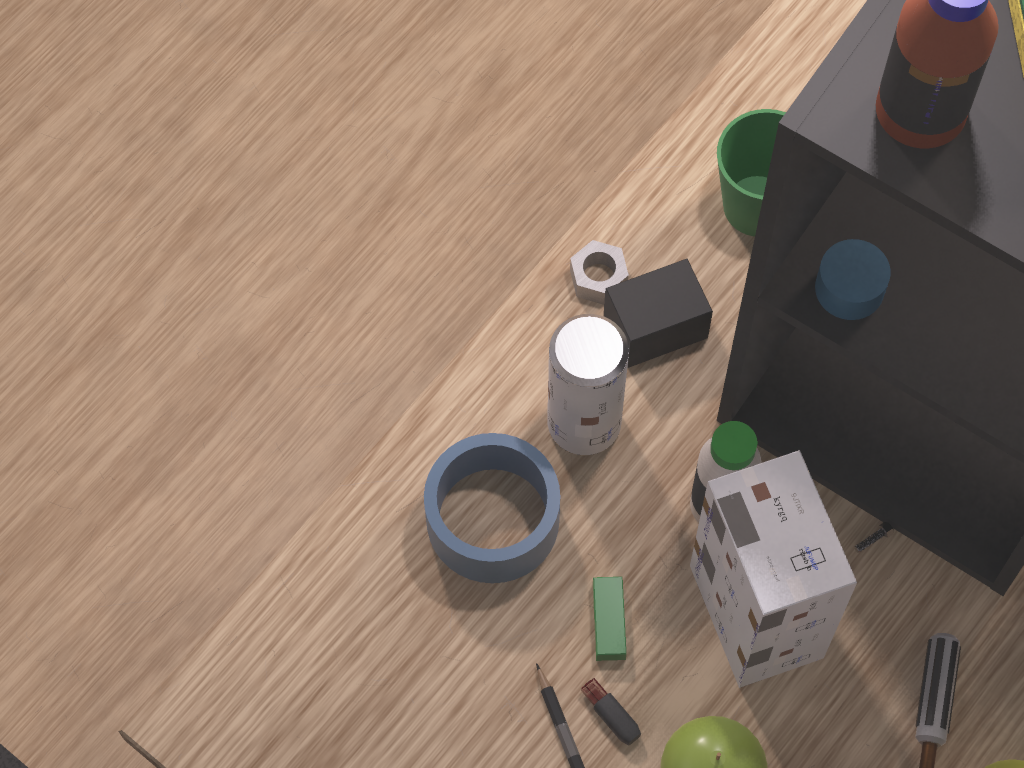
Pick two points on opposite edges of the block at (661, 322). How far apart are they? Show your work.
True span ≈ 6.1 cm
Opposite edges: (643, 274), (672, 350)
Span in the image = sqrt((672 - 643)^2 + (350 - 274)^2) = 81 px
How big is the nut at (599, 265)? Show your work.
True span ≈ 4.4 cm
Opposite edges: (589, 300), (606, 244)
Span in the image = sqrt((606 - 589)^2 + (300 - 244)^2) = 59 px
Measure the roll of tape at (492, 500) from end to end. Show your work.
True span ≈ 10.3 cm
Opposite edges: (492, 433), (492, 582)
Span in the image = 582 - 433 = 149 px
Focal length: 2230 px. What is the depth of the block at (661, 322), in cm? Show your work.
Distance = focal length * true span / span in the image = 2230 * 6.1 / 81 = 167.9 cm
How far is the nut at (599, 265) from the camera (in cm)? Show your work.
Distance = focal length * true span / span in the image = 2230 * 4.4 / 59 = 166.3 cm
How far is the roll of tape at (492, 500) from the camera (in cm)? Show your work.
Distance = focal length * true span / span in the image = 2230 * 10.3 / 149 = 154.2 cm
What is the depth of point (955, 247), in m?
1.410
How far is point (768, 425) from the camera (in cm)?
159.0
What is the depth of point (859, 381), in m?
1.602
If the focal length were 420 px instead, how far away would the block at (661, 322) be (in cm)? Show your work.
Distance = focal length * true span / span in the image = 420 * 6.1 / 81 = 31.6 cm
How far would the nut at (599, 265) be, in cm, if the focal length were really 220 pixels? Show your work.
Distance = focal length * true span / span in the image = 220 * 4.4 / 59 = 16.4 cm
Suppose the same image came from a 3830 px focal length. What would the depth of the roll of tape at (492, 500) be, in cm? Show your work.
Distance = focal length * true span / span in the image = 3830 * 10.3 / 149 = 264.8 cm
